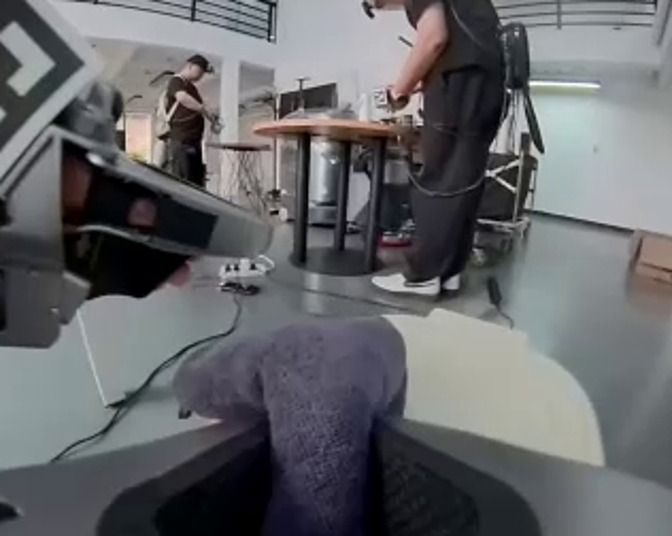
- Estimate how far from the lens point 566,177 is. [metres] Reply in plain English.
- Measured from the camera, point 566,177 is 4.471 metres away.
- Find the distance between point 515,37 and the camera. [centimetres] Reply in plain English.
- The estimated depth of point 515,37 from the camera is 99.3 centimetres.
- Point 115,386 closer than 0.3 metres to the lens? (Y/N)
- N.
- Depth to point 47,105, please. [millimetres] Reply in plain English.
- From where the picture was taken, point 47,105 is about 81 millimetres away.
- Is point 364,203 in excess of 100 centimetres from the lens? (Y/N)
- Y.
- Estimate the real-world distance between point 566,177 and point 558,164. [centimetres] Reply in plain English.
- Taking depth into account, point 566,177 and point 558,164 are 24.9 centimetres apart.
